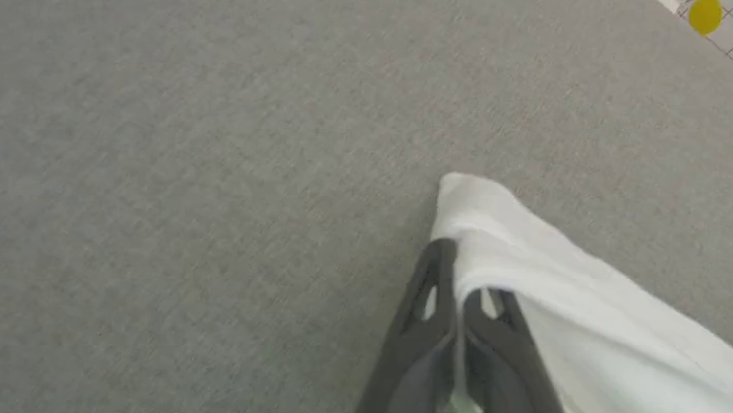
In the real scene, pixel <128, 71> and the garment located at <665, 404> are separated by 0.214 metres, point to point.
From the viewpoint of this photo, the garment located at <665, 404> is 0.133 metres away.
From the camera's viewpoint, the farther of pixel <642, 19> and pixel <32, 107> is pixel <642, 19>.
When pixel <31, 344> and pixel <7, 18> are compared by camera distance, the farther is pixel <7, 18>.
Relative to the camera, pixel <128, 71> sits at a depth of 0.202 metres.
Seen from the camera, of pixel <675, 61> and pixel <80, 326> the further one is pixel <675, 61>.
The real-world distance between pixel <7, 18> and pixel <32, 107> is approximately 0.044 metres.
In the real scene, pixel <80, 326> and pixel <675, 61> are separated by 0.320 metres, point to point.
